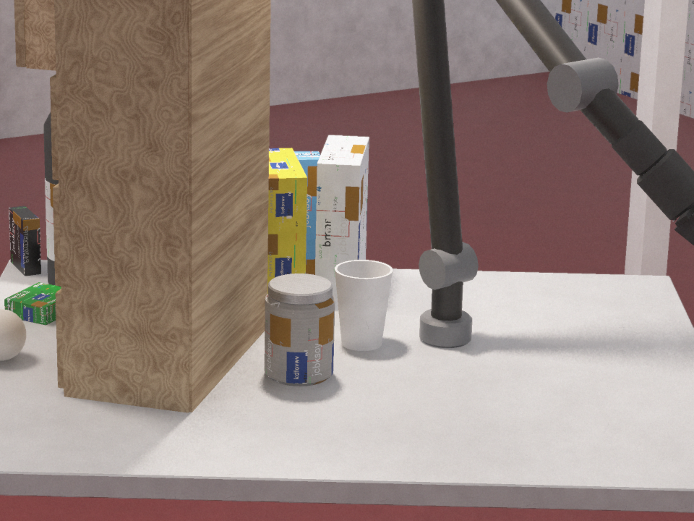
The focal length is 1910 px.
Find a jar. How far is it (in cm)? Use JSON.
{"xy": [299, 329], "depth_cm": 238.0}
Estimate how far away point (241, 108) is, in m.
2.385
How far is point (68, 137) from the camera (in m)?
2.251
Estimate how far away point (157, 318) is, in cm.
229.3
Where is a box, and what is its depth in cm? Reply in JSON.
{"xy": [341, 205], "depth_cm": 262.6}
